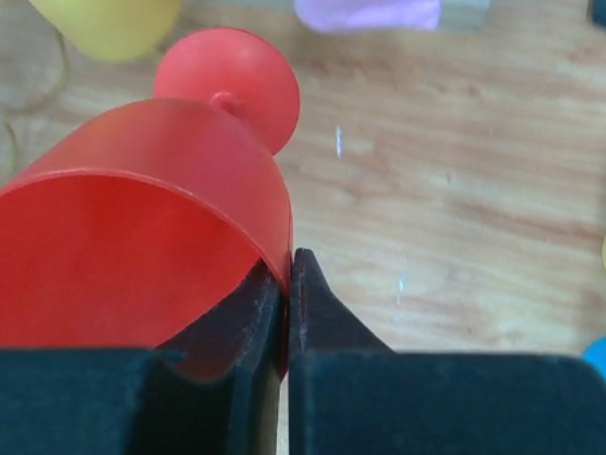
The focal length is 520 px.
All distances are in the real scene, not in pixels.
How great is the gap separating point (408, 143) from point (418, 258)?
0.107m

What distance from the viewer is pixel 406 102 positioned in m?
0.488

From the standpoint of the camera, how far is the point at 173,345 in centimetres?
8.3

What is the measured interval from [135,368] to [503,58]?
518 mm

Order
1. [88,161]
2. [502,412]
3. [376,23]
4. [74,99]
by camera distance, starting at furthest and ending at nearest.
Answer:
1. [74,99]
2. [376,23]
3. [88,161]
4. [502,412]

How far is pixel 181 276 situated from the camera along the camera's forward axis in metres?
0.179

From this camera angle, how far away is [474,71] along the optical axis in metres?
0.483

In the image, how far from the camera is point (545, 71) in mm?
475

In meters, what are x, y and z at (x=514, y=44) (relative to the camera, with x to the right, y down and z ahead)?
(0.202, -0.174, 0.481)

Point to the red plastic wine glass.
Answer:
[117, 212]

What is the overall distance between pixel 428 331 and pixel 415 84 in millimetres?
229

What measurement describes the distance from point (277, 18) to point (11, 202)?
0.440 metres

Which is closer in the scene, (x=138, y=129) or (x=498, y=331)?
(x=138, y=129)

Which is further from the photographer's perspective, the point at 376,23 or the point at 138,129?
the point at 376,23

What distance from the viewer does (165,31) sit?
0.333 metres

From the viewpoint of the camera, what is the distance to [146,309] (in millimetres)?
170

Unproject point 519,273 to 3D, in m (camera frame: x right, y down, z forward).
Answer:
(0.192, 0.041, 0.460)

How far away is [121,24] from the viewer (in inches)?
12.07
